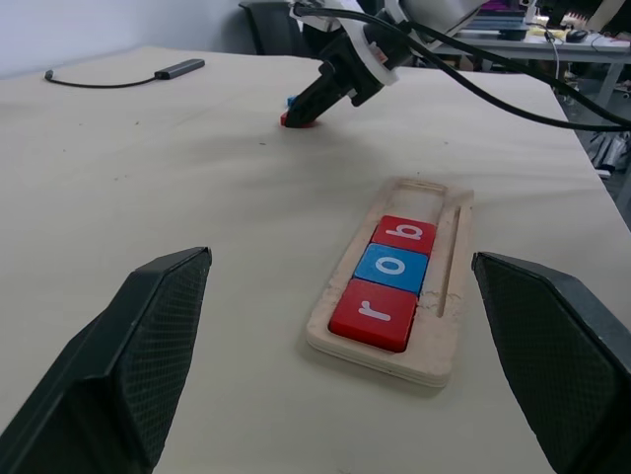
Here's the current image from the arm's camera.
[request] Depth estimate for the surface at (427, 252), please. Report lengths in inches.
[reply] Roughly 9.1 inches from the viewpoint.
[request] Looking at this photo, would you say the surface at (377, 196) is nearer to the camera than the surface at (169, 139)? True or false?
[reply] true
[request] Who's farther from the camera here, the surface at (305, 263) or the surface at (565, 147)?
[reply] The more distant is the surface at (565, 147).
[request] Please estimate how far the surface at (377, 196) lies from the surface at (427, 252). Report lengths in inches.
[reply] Around 3.8 inches, point to point.
